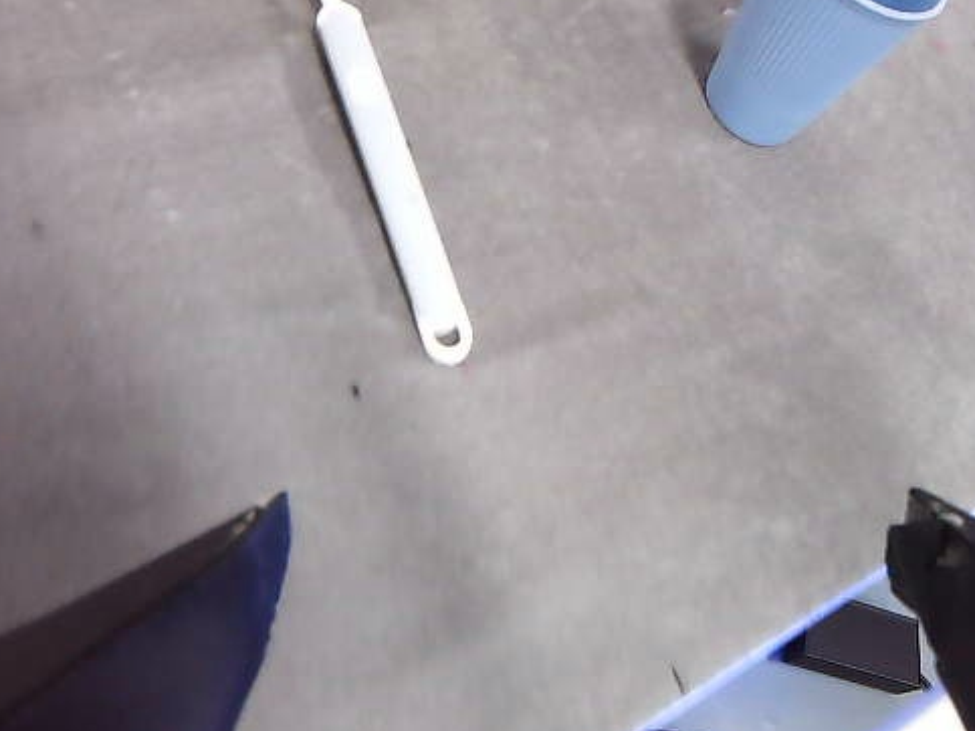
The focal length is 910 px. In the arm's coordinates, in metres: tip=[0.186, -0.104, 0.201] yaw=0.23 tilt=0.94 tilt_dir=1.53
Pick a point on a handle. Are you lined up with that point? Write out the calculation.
Handle: pixel (441, 311)
Spot straight below the gripper: (384, 725)
Gap right in the picture ~ 0.003 m
Gap up in the picture ~ 0.147 m
Picture right, in the arm's axes = (cos(yaw), sin(yaw)) = (cos(0.23), sin(0.23)) = (0.974, 0.228)
Picture up, in the arm's axes = (-sin(yaw), cos(yaw)) = (-0.228, 0.974)
Move = gap right * picture right + gap up * picture up = 0.003 * (0.974, 0.228) + 0.147 * (-0.228, 0.974) = (-0.031, 0.144) m
New position = tip + move = (0.186, -0.104) + (-0.031, 0.144) = (0.155, 0.040) m
Length of the move = sqrt((-0.031)**2 + 0.144**2) = 0.147 m
Lined up (within 0.02 m)? 0.147 >= 0.02, so no
